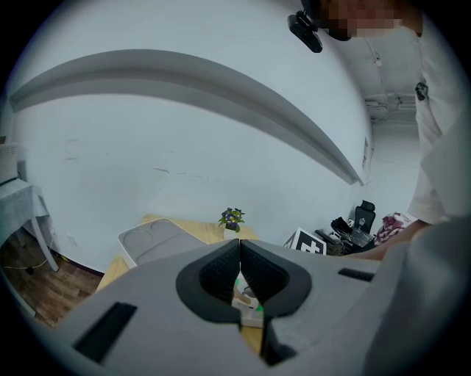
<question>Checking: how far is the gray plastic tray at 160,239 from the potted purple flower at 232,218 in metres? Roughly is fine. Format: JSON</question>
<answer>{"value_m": 0.29}</answer>
